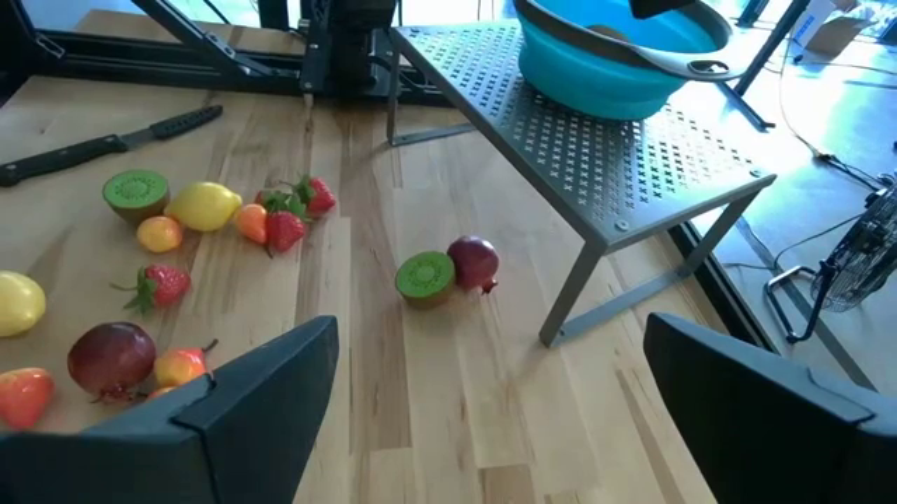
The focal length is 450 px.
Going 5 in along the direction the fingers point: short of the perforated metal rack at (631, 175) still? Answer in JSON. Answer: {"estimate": true}
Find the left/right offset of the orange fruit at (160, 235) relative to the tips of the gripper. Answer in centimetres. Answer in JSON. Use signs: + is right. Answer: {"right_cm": -25.7}
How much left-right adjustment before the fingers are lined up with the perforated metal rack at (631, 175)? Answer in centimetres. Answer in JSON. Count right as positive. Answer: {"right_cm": 12.2}
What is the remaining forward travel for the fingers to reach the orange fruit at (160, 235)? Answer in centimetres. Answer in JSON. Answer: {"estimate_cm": 25.6}
